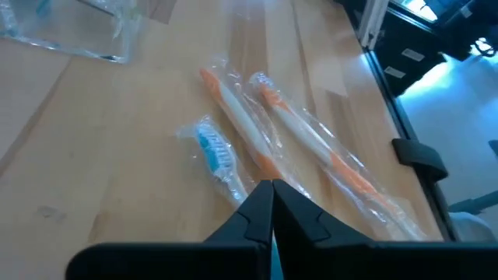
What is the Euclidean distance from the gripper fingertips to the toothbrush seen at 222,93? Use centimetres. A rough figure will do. 9 cm
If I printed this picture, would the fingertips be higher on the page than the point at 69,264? yes
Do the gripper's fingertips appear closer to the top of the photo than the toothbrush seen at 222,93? no
